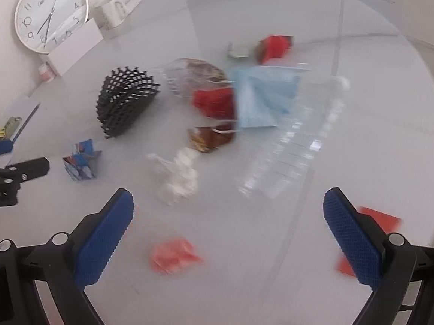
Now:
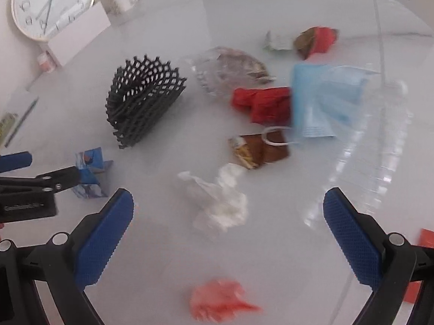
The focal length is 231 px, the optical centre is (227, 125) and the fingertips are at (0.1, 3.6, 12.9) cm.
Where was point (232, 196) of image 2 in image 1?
[185, 170]
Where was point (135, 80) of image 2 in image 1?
[119, 86]
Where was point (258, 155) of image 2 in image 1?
[209, 141]
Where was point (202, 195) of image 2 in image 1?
[163, 171]
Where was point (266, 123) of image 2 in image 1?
[219, 116]
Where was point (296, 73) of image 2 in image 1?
[238, 75]
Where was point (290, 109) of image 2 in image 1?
[234, 105]
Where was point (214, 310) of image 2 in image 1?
[166, 261]
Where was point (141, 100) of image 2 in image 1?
[123, 101]
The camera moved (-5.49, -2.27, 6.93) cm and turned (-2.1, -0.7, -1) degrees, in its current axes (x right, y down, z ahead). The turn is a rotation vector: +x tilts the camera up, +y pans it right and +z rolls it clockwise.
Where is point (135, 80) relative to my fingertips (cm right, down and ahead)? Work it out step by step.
In image 1: (119, 86)
Lens distortion: too large to triangulate
Depth by eye ≈ 28.6 cm
Right of the camera ≈ -12.3 cm
Down from the camera ≈ -6.1 cm
Offset = (right, down, depth) - fingertips = (-12.3, -6.1, 28.6) - (0.1, 3.6, 12.9) = (-12.4, -9.7, 15.7) cm
Between the fingers? no
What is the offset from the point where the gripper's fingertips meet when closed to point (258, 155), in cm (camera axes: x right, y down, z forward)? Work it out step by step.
In image 1: (209, 141)
Lens distortion: small
With the camera's turn undone = (209, 141) rotated by (2.1, 0.7, 1) degrees = (212, 132)
Disparity in x = 212 - 258 = -46 px
Pixels from centre = 212 - 227 = -15 px
Depth = (focal length * move right - pixels from centre * move ahead) / disparity = (231 * (-5.49) - (-15) * 6.93) / (-46) = (-1268.19 - (-103.95)) / (-46) = -1164.24 / (-46) = 25.3 cm
Right of the camera = (x - centre x) * depth / focal length = (258 - 227) * 25.3 / 231 = 3.4 cm
Down from the camera = (y - centre y) * depth / focal length = (155 - 125) * 25.3 / 231 = 3.3 cm
Offset = (right, down, depth) - fingertips = (3.4, 3.3, 25.3) - (0.1, 3.6, 12.9) = (3.3, -0.3, 12.4) cm
Between the fingers? no
